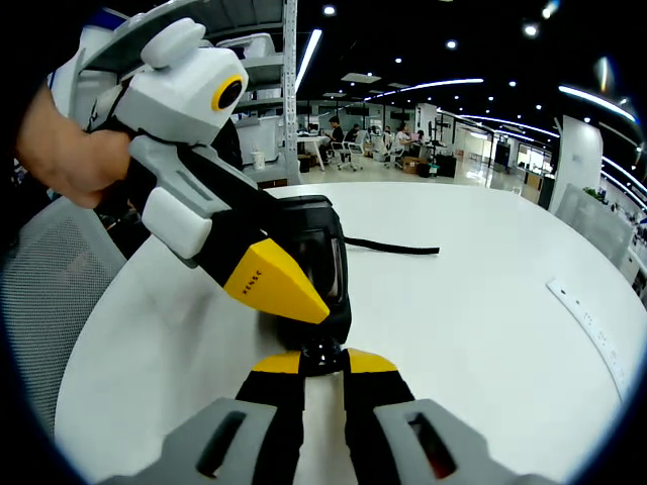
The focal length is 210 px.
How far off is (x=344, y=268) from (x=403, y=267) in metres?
0.120

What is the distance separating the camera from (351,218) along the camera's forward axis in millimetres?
314

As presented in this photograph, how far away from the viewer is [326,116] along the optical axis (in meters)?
5.113

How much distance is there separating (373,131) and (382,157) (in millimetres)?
956

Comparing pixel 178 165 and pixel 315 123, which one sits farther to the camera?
pixel 315 123

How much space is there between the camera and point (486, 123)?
4128mm

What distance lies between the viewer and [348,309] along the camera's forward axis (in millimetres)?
121

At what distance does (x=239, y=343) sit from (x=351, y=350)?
0.084m

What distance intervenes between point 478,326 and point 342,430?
0.134 m

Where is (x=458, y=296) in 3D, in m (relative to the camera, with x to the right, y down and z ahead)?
(0.123, 0.044, 0.170)

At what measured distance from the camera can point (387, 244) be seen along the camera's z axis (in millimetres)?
251

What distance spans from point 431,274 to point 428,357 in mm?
99

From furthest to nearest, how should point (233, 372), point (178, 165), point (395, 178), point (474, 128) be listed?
point (474, 128) → point (395, 178) → point (233, 372) → point (178, 165)

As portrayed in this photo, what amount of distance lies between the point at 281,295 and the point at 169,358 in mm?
116

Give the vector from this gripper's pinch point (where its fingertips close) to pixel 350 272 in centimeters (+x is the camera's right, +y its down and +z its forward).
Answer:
(1.8, -4.0, 8.1)

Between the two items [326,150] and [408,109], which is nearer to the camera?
[326,150]

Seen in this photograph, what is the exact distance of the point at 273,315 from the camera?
15.9cm

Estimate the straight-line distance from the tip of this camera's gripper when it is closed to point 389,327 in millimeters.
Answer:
48

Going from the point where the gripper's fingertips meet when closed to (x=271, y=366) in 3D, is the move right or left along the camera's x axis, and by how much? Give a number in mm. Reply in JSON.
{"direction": "left", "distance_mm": 29}

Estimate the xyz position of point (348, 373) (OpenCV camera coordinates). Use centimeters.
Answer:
(0.9, 5.5, 8.4)

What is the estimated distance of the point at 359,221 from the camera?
0.306 m

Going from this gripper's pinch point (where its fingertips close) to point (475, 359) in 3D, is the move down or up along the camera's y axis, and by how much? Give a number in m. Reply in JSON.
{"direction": "down", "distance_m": 0.018}

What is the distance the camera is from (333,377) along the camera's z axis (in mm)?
114

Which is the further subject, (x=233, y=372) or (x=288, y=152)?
(x=288, y=152)

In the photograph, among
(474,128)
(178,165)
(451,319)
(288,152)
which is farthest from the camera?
(474,128)

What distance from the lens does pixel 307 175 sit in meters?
3.970

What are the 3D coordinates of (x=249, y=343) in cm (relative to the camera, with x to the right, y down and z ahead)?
(-5.6, 6.7, 13.6)
